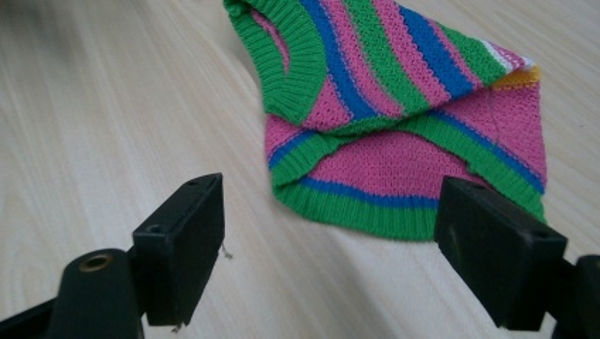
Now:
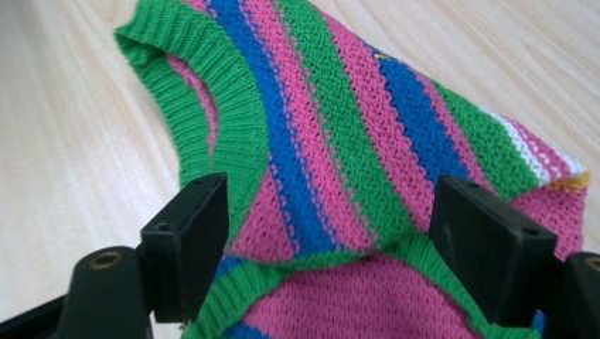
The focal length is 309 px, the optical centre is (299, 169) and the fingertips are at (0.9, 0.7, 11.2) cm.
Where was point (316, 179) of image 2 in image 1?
[359, 82]
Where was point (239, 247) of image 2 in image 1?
[312, 119]
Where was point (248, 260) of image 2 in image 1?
[316, 131]
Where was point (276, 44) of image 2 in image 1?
[330, 0]
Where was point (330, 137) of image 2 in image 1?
[367, 57]
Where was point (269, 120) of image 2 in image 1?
[326, 47]
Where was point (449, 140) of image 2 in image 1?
[447, 52]
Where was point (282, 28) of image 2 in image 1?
out of view
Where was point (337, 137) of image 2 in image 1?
[372, 57]
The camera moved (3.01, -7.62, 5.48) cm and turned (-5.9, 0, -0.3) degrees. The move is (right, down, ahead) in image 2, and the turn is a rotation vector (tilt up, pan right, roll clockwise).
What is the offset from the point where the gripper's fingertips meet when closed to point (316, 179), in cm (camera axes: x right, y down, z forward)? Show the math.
Match in image 1: (359, 82)
Lens distortion: small
Corrected for the turn = (359, 82) rotated by (5.9, 0, 0.3) degrees = (362, 47)
Parallax in y = 47 - 179 = -132 px
Pixels from centre = 47 - 169 = -122 px
Depth = (focal length × move down - pixels from centre × move ahead) / parallax = (309 × (-7.62) - (-122) × 5.48) / (-132) = (-2354.58 - (-668.56)) / (-132) = -1686.02 / (-132) = 12.8 cm
Right of the camera = (x - centre x) × depth / focal length = (316 - 299) × 12.8 / 309 = 0.7 cm
Down from the camera = (y - centre y) × depth / focal length = (179 - 169) × 12.8 / 309 = 0.4 cm
Offset = (right, down, depth) - fingertips = (0.7, 0.4, 12.8) - (0.9, 0.7, 11.2) = (-0.2, -0.3, 1.6) cm
Is that point where the fingertips would close? maybe
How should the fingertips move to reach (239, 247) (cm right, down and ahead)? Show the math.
Match in image 1: (312, 119)
Lens distortion: small
Corrected for the turn = (312, 119) rotated by (5.9, 0, 0.3) degrees = (313, 86)
Parallax in y = 86 - 247 = -161 px
Pixels from centre = 86 - 169 = -83 px
Depth = (focal length × move down - pixels from centre × move ahead) / parallax = (309 × (-7.62) - (-83) × 5.48) / (-161) = (-2354.58 - (-454.84)) / (-161) = -1899.74 / (-161) = 11.8 cm
Right of the camera = (x - centre x) × depth / focal length = (239 - 299) × 11.8 / 309 = -2.3 cm
Down from the camera = (y - centre y) × depth / focal length = (247 - 169) × 11.8 / 309 = 3.0 cm
Offset = (right, down, depth) - fingertips = (-2.3, 3.0, 11.8) - (0.9, 0.7, 11.2) = (-3.2, 2.3, 0.6) cm
Is that point where the fingertips would close? no
